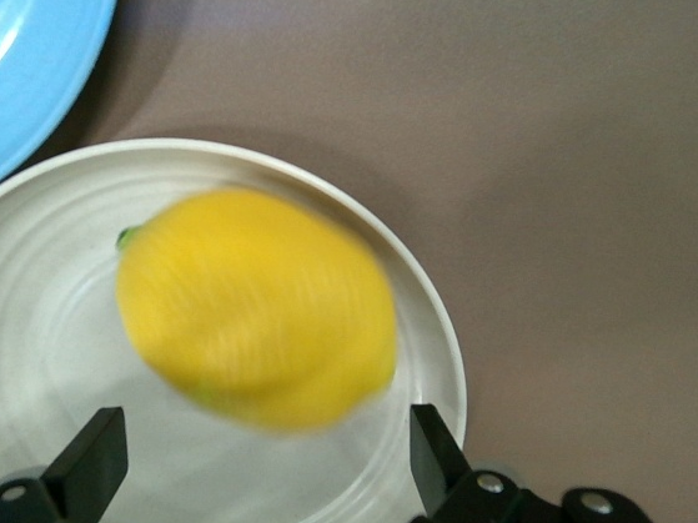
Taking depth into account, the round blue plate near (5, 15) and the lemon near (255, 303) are 12.1 centimetres apart.
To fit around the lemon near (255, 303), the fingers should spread 9.0 centimetres.
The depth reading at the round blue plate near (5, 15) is 15.2 centimetres.
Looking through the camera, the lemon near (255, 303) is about 14.4 centimetres away.
